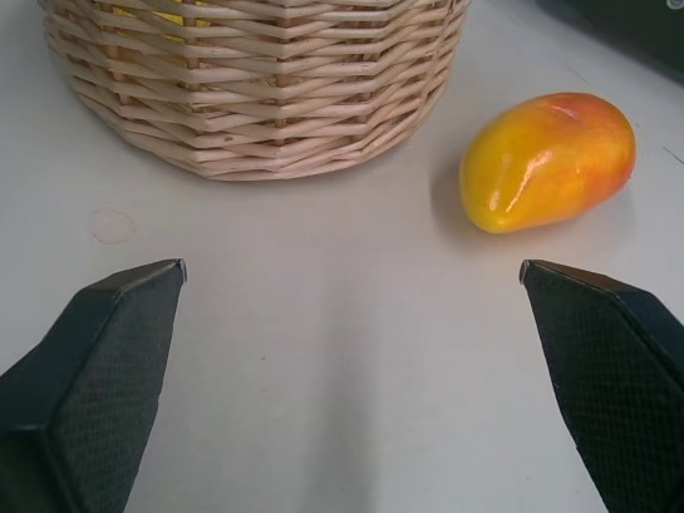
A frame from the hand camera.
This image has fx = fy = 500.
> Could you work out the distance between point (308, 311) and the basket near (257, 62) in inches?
My estimate is 3.6 inches.
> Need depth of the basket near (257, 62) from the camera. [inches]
6.7 inches from the camera.
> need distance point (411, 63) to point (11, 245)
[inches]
Best guess: 6.8 inches.
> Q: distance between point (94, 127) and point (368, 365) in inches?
It comes to 6.4 inches.
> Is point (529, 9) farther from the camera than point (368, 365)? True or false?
true
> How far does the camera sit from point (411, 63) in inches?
It's roughly 8.1 inches from the lens.
